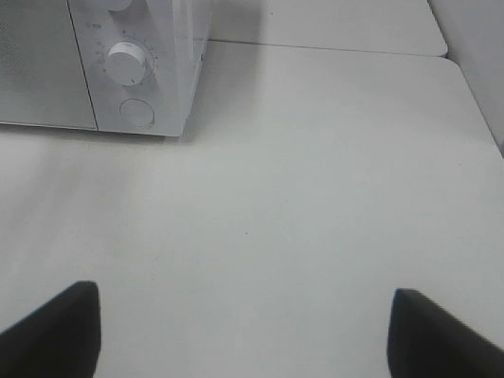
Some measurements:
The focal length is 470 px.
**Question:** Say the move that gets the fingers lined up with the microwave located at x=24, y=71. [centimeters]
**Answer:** left: 21.5 cm, up: 1.8 cm

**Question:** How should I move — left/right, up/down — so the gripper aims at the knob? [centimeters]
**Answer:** left: 10.8 cm, up: 2.8 cm

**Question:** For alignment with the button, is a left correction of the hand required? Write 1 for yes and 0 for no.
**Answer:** 1

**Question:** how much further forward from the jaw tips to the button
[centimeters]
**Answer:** 39.6 cm

